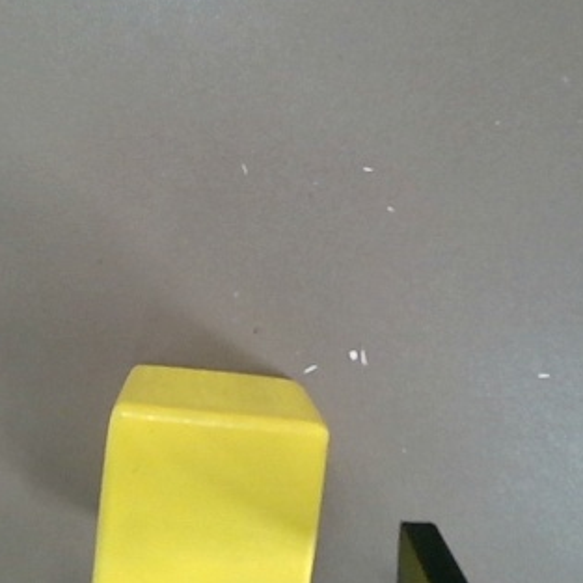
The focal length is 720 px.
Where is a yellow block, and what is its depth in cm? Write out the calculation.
Position in the image: (218, 455)
Edge pixels: (103, 488), (318, 509)
Size in pixels = √((318 - 103)² + (509 - 488)²) = 216 px
True size ≈ 4.8 cm
Depth = focal length · true size / size in pixels = 720 · 4.8 / 216 = 16.0 cm
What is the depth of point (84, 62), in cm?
20.1
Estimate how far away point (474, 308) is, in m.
0.21
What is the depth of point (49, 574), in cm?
21.2
